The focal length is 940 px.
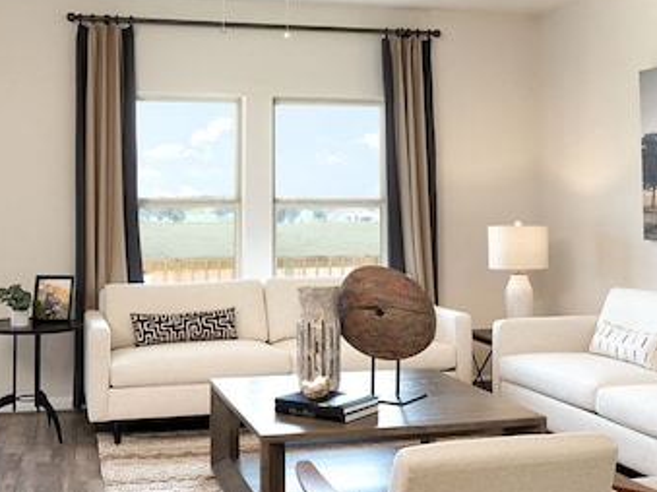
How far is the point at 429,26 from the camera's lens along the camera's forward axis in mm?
6604

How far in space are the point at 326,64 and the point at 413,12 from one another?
72 centimetres

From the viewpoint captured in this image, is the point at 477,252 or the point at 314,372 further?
the point at 477,252

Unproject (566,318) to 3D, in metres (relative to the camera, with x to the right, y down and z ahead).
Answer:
(1.39, 0.43, 5.54)

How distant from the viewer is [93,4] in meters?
5.93

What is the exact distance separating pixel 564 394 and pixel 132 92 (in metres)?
3.20

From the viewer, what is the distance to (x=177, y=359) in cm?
514

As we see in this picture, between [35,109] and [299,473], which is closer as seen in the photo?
[299,473]

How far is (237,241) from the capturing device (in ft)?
20.7

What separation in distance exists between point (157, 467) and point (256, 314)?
5.12 feet

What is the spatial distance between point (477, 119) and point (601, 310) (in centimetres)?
169

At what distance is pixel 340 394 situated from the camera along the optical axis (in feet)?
12.5

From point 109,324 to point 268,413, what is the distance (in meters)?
2.17

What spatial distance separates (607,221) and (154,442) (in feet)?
10.3

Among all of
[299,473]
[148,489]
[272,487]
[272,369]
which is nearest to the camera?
[299,473]

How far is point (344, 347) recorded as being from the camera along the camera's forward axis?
18.4 feet

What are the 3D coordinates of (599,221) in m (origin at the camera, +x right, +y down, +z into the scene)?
(1.74, -0.15, 6.14)

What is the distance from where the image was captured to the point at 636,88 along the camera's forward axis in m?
5.76

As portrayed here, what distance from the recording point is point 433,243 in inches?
256

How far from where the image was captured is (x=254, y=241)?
6.30 m

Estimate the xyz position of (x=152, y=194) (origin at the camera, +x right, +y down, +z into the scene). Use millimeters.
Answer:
(-1156, -335, 6123)

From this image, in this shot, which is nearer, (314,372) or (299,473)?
(299,473)

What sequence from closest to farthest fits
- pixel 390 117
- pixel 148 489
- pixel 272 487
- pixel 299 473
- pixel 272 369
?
pixel 299 473 < pixel 272 487 < pixel 148 489 < pixel 272 369 < pixel 390 117
